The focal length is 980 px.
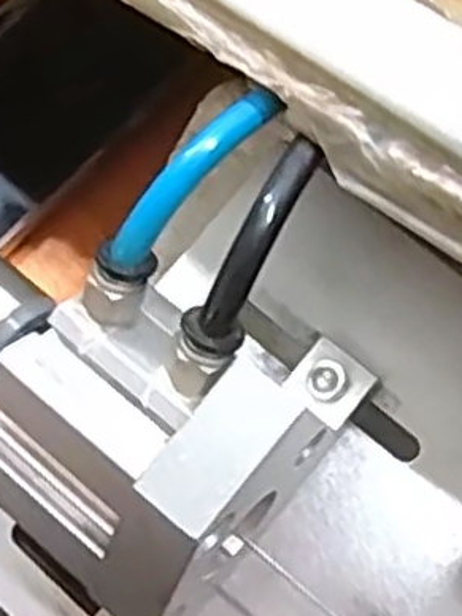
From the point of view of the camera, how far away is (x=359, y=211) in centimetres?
28.9

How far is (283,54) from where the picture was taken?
0.741 ft

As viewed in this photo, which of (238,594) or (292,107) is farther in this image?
(238,594)

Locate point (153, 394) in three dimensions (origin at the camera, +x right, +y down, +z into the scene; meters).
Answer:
(-0.018, 0.020, 0.233)

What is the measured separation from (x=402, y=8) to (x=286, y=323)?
10.2 cm

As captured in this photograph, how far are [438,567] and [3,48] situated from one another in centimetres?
32.1

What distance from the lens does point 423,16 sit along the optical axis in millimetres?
218

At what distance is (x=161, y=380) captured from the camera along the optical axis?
0.24 meters

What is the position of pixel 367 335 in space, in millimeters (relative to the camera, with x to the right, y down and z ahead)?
(40, 8, 284)

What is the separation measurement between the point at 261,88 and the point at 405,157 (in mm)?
40

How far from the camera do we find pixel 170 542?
0.22 metres

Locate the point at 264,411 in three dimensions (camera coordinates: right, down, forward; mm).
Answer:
(8, 23, 216)

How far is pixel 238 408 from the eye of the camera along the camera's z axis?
0.714 ft

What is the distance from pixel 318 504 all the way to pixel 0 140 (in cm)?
28.6

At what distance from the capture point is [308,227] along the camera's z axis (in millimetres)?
291

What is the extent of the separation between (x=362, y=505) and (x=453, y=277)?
0.07 m

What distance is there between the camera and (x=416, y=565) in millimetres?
264

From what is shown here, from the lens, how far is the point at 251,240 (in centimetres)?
22.0

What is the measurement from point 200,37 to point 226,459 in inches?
3.87
